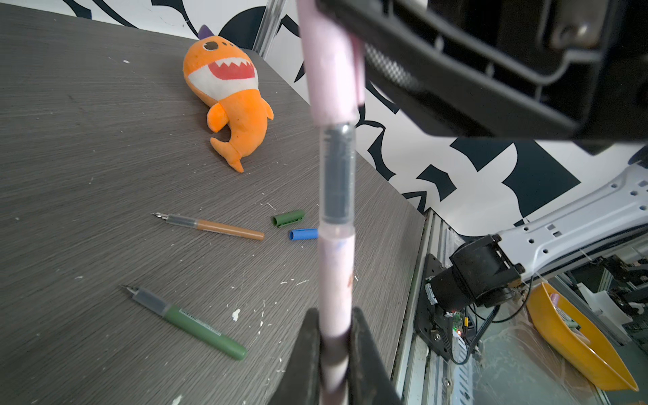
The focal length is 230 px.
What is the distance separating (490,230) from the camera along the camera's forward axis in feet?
2.12

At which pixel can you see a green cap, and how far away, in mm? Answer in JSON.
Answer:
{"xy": [288, 218], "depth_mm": 343}

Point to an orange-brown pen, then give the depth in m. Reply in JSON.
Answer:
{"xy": [213, 227], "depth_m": 0.271}

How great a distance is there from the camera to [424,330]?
1.163ft

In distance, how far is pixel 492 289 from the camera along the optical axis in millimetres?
335

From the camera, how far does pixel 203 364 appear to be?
19.9cm

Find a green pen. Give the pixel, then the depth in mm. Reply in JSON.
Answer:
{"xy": [196, 324], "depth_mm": 207}

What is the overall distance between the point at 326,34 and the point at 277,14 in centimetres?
81.9

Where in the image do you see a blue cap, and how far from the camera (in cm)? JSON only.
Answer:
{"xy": [303, 234], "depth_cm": 34.0}

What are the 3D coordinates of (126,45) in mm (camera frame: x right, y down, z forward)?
(-361, -241, 395)

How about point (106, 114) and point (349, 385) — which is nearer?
point (349, 385)

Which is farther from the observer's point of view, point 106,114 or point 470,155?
point 470,155

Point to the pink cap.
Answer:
(329, 70)

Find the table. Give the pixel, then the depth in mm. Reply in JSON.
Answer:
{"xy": [88, 140], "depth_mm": 260}

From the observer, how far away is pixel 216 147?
35.1 cm

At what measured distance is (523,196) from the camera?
582 mm

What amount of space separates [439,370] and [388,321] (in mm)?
97

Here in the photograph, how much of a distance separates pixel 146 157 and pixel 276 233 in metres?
0.19

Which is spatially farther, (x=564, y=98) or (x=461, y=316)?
(x=461, y=316)

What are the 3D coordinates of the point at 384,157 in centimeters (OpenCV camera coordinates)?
(16.2, -10.3, 70.4)

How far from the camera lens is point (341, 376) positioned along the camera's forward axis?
66 mm

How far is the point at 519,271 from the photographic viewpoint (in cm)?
31.5

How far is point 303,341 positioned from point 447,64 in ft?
0.27
